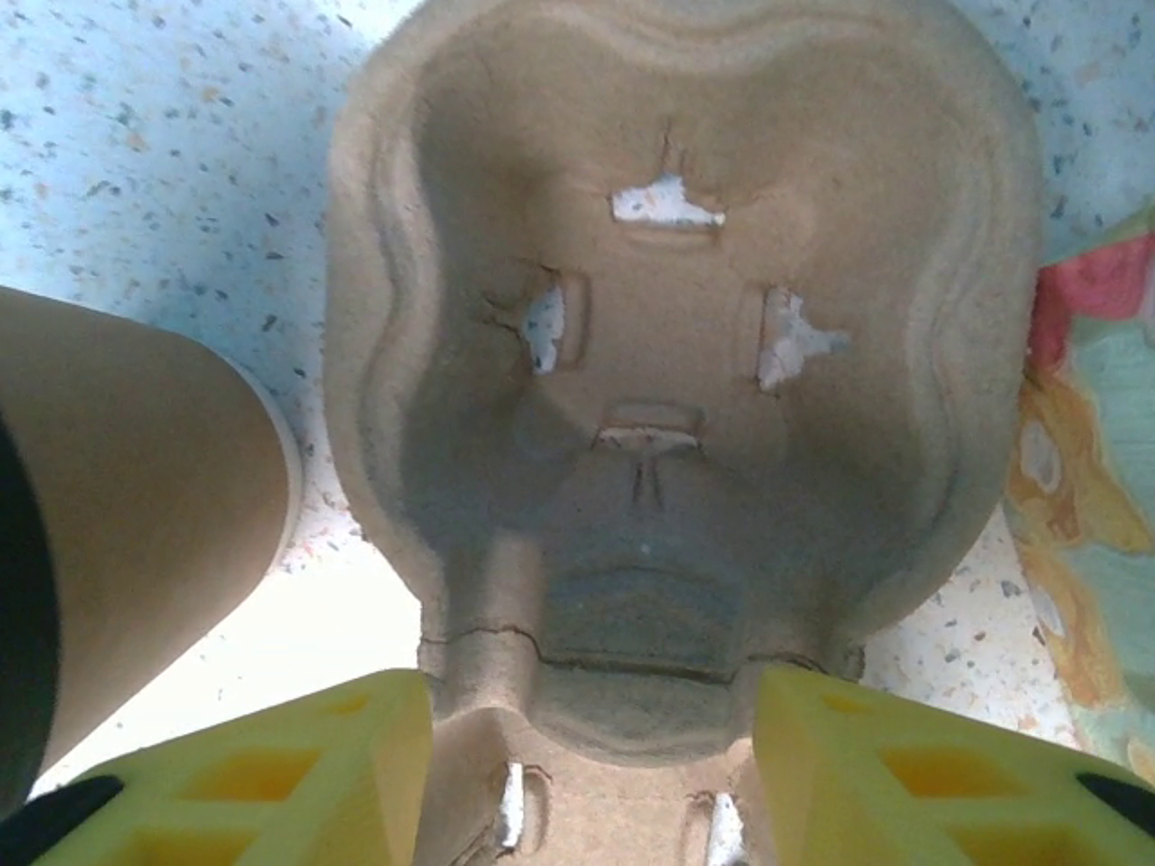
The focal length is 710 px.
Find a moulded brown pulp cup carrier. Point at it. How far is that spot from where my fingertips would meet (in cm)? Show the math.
Where the fingertips would meet: at (590, 702), depth ≈ 9.3 cm
Moulded brown pulp cup carrier: at (668, 361), depth ≈ 14.8 cm
Forward = object depth − fingertip depth = 14.8 − 9.3 = 5.5 cm
Right of the fingertips ≈ 1.7 cm
Down from the fingertips ≈ -5.1 cm
Total distance = √(forward² + right² + down²) = √(5.5² + 1.7² + (-5.1)²) = 7.7 cm
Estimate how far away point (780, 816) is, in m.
0.083
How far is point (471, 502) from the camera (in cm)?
11.6
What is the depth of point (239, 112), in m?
0.150
